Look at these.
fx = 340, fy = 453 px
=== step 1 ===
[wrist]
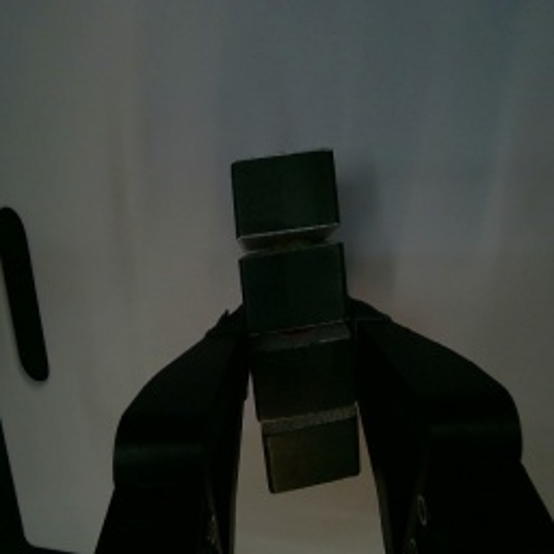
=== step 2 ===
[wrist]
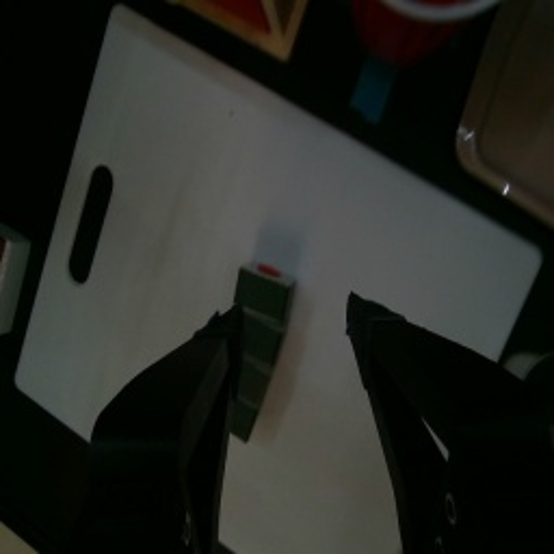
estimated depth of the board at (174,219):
27.5 cm
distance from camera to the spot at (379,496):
25.9 cm
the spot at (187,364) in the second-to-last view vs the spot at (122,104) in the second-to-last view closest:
the spot at (187,364) in the second-to-last view
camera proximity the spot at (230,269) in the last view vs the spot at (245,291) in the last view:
the spot at (245,291) in the last view
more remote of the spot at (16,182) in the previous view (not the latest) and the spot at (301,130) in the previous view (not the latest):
the spot at (16,182) in the previous view (not the latest)
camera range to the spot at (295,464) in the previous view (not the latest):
11.0 cm
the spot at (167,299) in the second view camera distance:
28.0 cm
